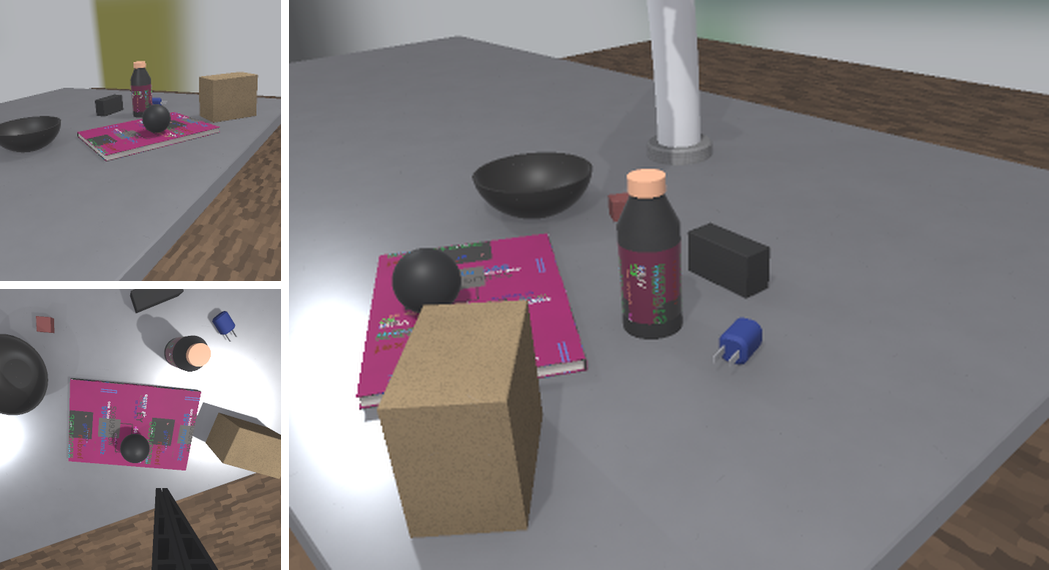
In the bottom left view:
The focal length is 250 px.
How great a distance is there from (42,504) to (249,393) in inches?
19.73

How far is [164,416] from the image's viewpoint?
1.593ft

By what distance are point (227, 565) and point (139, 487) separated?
5.413 ft

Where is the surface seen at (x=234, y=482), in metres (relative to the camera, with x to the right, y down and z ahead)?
(0.590, 0.334, 1.584)

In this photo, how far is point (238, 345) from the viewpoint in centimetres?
46.3

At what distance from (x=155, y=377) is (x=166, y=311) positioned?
11.5 centimetres

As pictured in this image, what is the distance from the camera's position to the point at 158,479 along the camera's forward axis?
0.544 m

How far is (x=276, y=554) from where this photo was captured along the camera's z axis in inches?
70.92

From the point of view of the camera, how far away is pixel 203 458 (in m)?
0.535

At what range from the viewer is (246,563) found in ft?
5.953

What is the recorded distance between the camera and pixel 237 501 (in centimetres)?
163.3

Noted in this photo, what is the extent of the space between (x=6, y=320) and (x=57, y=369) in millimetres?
118

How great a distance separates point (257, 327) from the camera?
0.456 meters

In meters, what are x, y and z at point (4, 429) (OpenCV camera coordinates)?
(-0.274, -0.001, 0.482)

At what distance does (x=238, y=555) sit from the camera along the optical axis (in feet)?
5.857

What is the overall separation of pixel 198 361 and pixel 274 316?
226 mm

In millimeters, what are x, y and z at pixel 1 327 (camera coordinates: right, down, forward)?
(-246, -180, 423)
